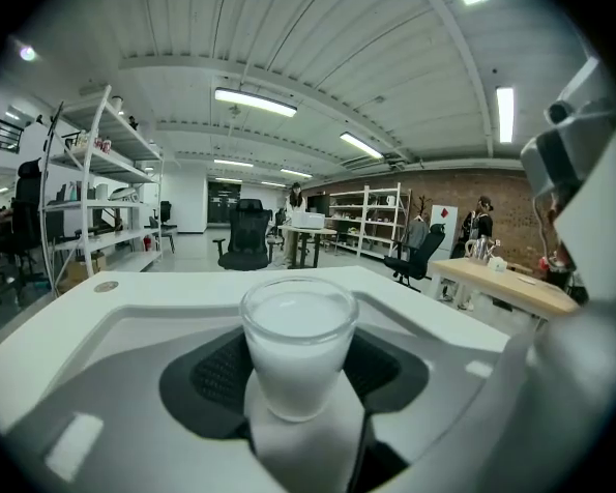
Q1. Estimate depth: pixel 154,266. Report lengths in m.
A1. 1.49m.

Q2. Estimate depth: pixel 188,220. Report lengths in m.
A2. 3.80m.

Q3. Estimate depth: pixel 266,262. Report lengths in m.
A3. 1.17m.

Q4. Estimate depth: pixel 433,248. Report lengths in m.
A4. 1.31m.

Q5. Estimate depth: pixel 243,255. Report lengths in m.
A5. 1.26m.

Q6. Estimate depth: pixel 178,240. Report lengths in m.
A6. 2.92m.

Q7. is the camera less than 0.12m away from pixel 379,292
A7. Nope.

